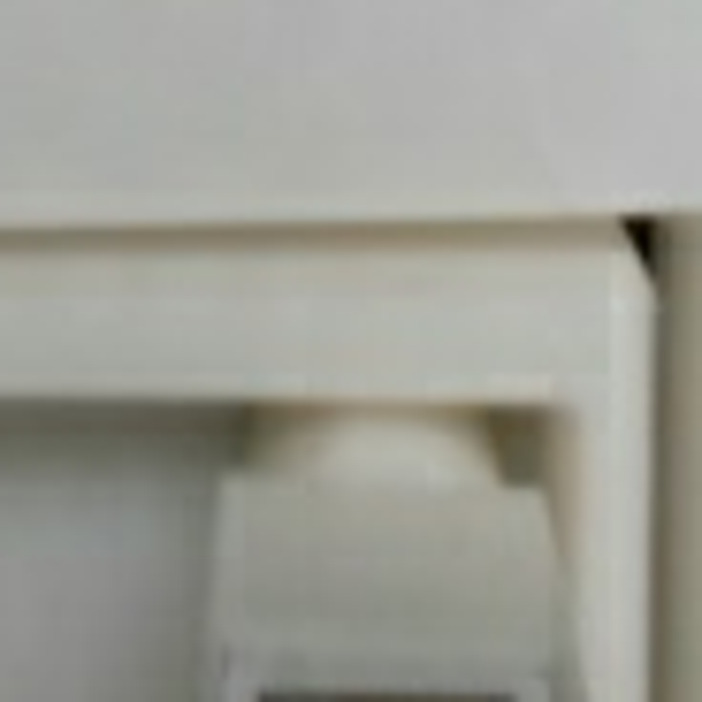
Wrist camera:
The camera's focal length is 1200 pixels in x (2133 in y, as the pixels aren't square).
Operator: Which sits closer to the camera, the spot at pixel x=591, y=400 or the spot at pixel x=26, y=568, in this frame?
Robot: the spot at pixel x=591, y=400
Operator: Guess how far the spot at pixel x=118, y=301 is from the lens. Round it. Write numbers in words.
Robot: eleven centimetres
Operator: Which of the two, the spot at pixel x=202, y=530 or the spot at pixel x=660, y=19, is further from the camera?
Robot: the spot at pixel x=202, y=530
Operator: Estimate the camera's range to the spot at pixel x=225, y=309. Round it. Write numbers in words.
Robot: eleven centimetres
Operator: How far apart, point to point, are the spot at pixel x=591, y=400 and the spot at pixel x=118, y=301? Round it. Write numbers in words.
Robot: four centimetres
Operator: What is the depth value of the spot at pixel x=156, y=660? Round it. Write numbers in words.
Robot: fourteen centimetres
